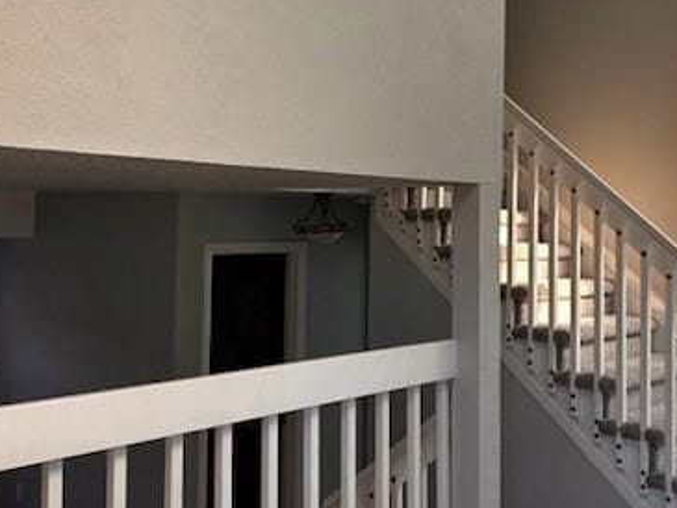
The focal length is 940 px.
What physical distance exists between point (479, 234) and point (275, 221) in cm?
313

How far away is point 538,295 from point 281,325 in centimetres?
234

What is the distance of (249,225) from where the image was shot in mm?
5917

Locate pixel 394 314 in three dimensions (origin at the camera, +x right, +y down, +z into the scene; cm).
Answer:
(30, 32, 500)

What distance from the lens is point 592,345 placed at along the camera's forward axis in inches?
160

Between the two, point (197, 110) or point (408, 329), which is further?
point (408, 329)

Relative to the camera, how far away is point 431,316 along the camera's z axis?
4892mm

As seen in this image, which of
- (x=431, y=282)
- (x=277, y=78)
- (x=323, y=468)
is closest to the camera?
(x=277, y=78)

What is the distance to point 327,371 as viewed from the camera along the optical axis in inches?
104

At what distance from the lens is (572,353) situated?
3.89 meters

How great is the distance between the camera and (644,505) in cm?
372

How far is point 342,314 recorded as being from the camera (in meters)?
6.20

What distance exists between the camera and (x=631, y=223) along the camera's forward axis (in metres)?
3.71

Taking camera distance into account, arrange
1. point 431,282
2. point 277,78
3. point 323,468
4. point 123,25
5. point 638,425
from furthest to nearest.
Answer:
point 323,468 → point 431,282 → point 638,425 → point 277,78 → point 123,25

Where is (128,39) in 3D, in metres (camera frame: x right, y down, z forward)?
(-0.42, -0.43, 1.88)

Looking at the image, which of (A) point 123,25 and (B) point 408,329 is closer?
(A) point 123,25

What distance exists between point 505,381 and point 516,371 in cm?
9

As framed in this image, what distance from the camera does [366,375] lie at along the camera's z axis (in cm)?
276

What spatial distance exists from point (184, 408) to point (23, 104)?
86cm

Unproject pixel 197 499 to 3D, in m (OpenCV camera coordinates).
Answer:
(-0.84, 1.47, 5.79)

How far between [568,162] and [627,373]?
96cm

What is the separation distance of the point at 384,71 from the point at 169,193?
10.5 ft
